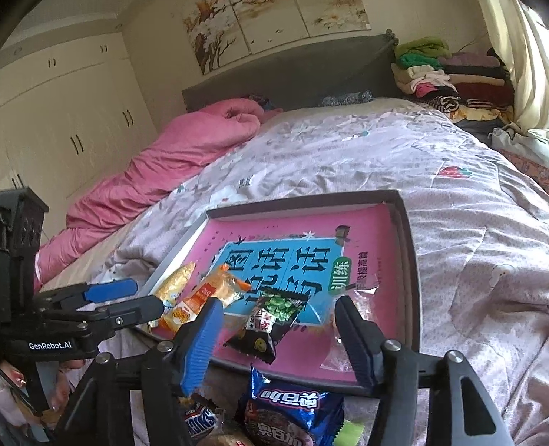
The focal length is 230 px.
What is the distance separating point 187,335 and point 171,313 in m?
0.16

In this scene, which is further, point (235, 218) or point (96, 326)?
point (235, 218)

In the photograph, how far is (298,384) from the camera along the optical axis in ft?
0.37

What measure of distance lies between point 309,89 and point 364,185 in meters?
1.76

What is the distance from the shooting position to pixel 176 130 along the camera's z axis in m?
0.74

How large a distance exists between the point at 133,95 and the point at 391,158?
313.7 centimetres

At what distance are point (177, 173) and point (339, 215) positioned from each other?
65.7 cm

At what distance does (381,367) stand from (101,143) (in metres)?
2.83

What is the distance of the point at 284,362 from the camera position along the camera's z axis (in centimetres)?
15.6

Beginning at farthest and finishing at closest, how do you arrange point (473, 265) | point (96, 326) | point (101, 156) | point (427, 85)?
point (101, 156) → point (427, 85) → point (473, 265) → point (96, 326)

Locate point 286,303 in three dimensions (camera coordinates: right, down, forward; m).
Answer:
(0.010, 0.066, 0.179)

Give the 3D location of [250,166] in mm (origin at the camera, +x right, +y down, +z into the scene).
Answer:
(-66, -154, 600)

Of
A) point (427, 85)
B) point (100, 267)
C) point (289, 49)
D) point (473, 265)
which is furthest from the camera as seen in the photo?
point (289, 49)

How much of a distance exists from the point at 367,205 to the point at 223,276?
0.19 metres

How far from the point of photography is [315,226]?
29.0 cm

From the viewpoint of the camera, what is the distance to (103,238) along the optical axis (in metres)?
0.64

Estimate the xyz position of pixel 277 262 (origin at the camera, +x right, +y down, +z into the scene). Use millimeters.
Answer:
(4, 45, 258)

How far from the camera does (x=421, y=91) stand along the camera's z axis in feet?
3.61

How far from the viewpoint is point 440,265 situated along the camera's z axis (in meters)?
0.16

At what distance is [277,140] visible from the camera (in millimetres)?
787

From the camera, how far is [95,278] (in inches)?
14.37

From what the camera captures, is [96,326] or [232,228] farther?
[232,228]

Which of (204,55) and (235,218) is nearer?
(235,218)
